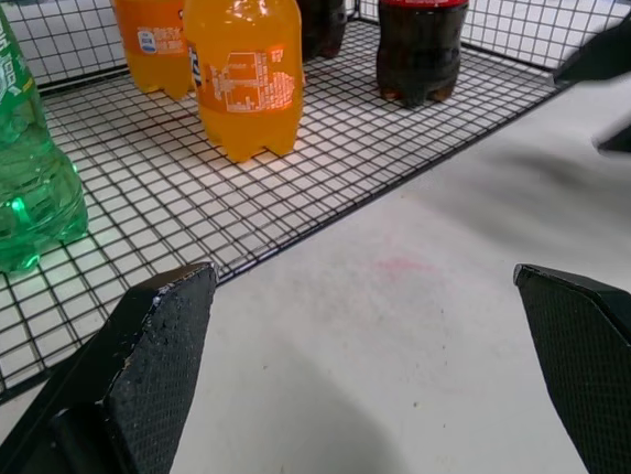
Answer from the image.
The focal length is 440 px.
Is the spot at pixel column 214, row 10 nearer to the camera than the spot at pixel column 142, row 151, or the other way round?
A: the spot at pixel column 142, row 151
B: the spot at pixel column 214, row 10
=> B
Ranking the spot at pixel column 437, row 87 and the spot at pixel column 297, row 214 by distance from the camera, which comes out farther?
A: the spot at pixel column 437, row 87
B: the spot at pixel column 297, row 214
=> A
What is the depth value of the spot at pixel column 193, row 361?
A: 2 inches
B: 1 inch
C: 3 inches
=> C
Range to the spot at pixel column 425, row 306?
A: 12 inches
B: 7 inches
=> B
